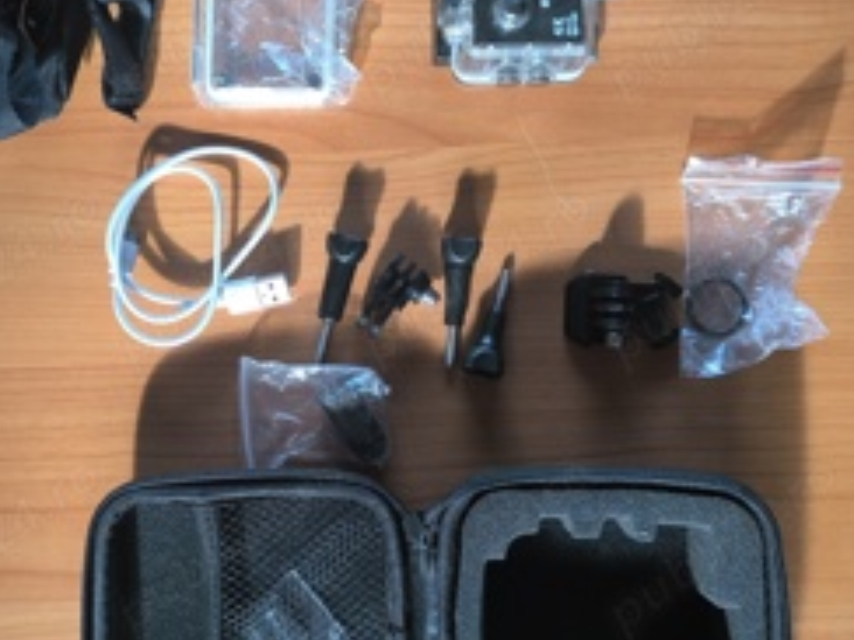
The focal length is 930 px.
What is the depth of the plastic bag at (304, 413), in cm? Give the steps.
Endpoints: (239, 413), (387, 413)
Real size ≈ 5.5 cm
Apparent size = 387 - 239 = 148 px
Distance = focal length * real size / apparent size = 930 * 5.5 / 148 = 34.6 cm
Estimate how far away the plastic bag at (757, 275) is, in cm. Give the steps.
Endpoints: (733, 156), (733, 373)
Real size ≈ 8.0 cm
Apparent size = 373 - 156 = 217 px
Distance = focal length * real size / apparent size = 930 * 8.0 / 217 = 34.3 cm
